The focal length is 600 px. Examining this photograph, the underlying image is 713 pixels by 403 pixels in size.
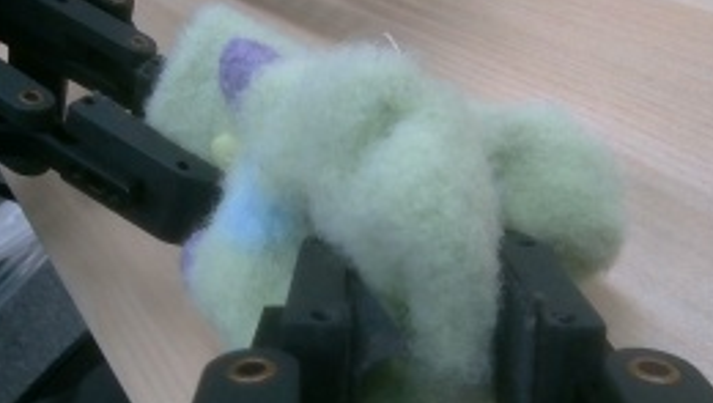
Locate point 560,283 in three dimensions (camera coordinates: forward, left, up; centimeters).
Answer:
(8.1, -2.8, -1.1)

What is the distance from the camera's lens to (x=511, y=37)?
190mm

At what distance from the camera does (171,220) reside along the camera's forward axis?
13.7 cm

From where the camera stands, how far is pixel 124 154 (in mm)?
135

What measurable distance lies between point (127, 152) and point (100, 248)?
3.78 inches

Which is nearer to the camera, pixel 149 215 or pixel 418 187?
pixel 418 187

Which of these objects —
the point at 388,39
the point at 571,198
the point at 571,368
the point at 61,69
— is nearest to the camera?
the point at 571,368

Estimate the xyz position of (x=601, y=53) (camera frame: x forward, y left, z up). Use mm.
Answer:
(172, -70, 42)

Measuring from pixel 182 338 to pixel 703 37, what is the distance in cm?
17.0

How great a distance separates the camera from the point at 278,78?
0.099 m

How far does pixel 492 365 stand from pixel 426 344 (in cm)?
1.1

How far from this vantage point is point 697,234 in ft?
0.439

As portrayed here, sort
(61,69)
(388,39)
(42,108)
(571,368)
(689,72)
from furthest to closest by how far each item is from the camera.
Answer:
(388,39), (61,69), (689,72), (42,108), (571,368)

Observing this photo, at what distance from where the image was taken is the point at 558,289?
0.079 m

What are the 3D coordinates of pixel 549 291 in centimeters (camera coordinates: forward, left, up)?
(7.8, -2.6, -1.2)

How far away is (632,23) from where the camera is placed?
0.174 m

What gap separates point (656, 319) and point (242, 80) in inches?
3.95

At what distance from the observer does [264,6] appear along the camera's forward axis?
0.845ft

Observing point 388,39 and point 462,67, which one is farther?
point 388,39

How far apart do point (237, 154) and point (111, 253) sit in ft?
0.365

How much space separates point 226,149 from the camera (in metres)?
0.137

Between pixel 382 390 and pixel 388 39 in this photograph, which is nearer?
pixel 382 390

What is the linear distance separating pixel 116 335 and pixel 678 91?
0.180 metres
